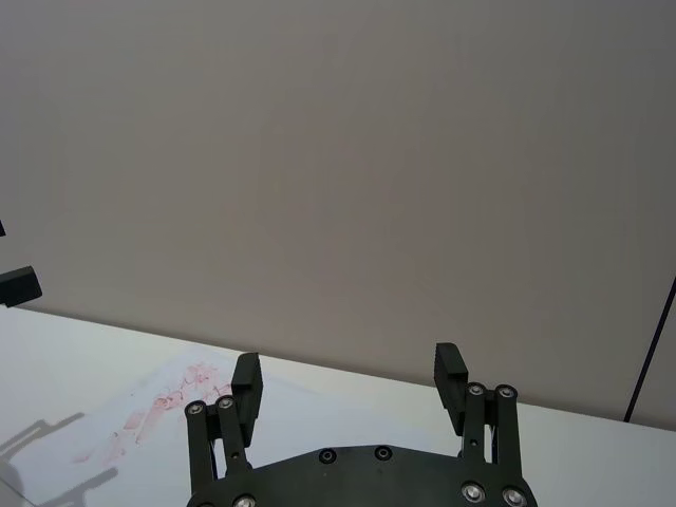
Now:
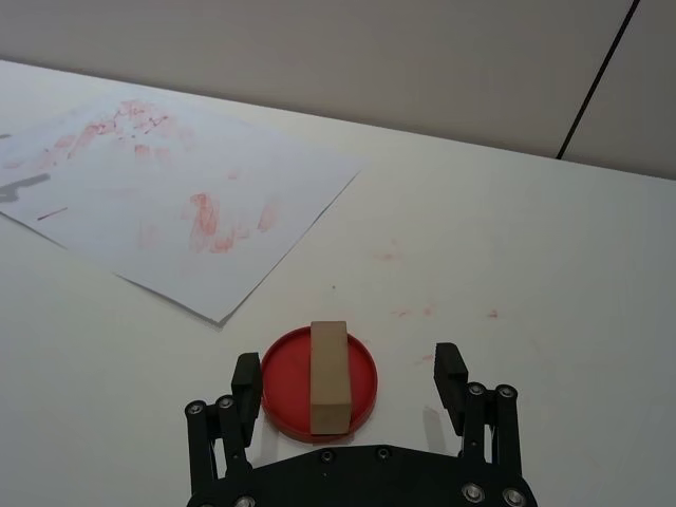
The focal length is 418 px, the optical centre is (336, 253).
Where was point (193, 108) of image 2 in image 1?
hidden
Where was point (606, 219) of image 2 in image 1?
out of view
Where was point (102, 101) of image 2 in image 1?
[170, 367]
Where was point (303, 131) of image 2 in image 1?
[362, 397]
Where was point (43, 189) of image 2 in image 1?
[110, 490]
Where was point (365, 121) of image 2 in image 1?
[421, 382]
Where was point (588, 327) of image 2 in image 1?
out of view
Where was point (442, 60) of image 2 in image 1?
[494, 335]
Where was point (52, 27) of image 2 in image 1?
[135, 298]
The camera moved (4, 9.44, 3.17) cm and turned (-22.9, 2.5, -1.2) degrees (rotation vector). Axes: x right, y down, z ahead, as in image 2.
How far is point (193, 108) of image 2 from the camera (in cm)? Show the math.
In image 1: hidden, so can't triangulate
Depth by eye ≈ 43.7 cm
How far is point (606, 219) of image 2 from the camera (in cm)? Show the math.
In image 1: out of view, so can't triangulate
Depth by eye ≈ 35.4 cm
